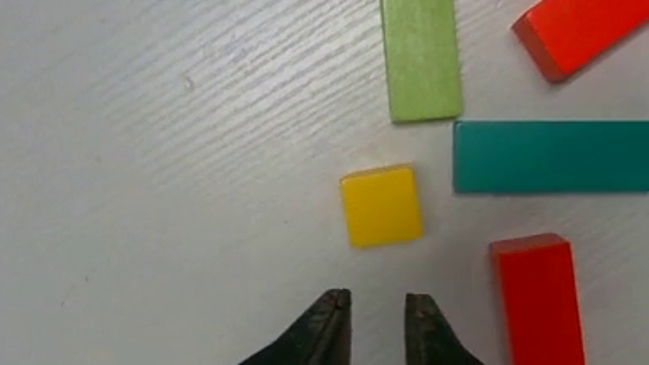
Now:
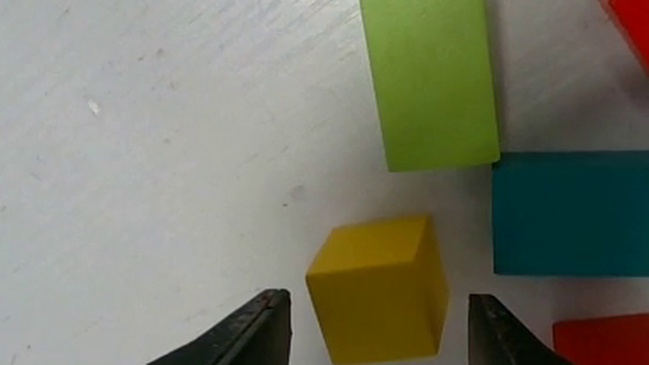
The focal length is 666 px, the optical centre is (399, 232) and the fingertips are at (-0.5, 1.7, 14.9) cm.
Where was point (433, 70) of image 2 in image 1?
[423, 60]
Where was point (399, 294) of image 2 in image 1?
[399, 201]
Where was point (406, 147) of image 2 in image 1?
[404, 107]
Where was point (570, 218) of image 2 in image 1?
[500, 154]
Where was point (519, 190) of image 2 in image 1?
[471, 136]
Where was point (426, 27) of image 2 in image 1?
[420, 36]
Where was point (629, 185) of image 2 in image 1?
[533, 132]
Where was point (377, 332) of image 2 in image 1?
[385, 224]
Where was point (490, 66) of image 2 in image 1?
[456, 61]
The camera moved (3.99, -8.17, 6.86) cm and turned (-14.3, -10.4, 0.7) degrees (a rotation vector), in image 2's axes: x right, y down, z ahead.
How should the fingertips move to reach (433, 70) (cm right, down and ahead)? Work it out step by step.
Same point in image 1: (423, 60)
Lens distortion: small
Without the rotation = (423, 60) rotated by (14.3, 10.4, -0.7) degrees = (553, -143)
Disparity in y = -143 - 70 = -213 px
Pixels from centre = -143 - 232 = -375 px
Depth = (focal length * move down - pixels from centre * move ahead) / disparity = (666 * (-8.17) - (-375) * 6.86) / (-213) = (-5441.22 - (-2572.5)) / (-213) = -2868.72 / (-213) = 13.5 cm
Right of the camera = (x - centre x) * depth / focal length = (433 - 399) * 13.5 / 666 = 0.7 cm
Down from the camera = (y - centre y) * depth / focal length = (70 - 232) * 13.5 / 666 = -3.3 cm
From the fingertips = (right, down, depth) - fingertips = (0.7, -3.3, 13.5) - (-0.5, 1.7, 14.9) = (1.2, -5.0, -1.4) cm
Is that point where the fingertips would close? no
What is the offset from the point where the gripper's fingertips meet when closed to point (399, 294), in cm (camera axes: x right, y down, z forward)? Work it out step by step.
Same point in image 1: (399, 201)
Lens distortion: small
Without the rotation = (399, 201) rotated by (14.3, 10.4, -0.7) degrees = (523, 26)
Disparity in y = 26 - 294 = -268 px
Pixels from centre = 26 - 232 = -206 px
Depth = (focal length * move down - pixels from centre * move ahead) / disparity = (666 * (-8.17) - (-206) * 6.86) / (-268) = (-5441.22 - (-1413.16)) / (-268) = -4028.06 / (-268) = 15.0 cm
Right of the camera = (x - centre x) * depth / focal length = (399 - 399) * 15.0 / 666 = 0.0 cm
Down from the camera = (y - centre y) * depth / focal length = (294 - 232) * 15.0 / 666 = 1.4 cm
From the fingertips = (right, down, depth) - fingertips = (0.0, 1.4, 15.0) - (-0.5, 1.7, 14.9) = (0.5, -0.3, 0.1) cm
Is that point where the fingertips would close? yes
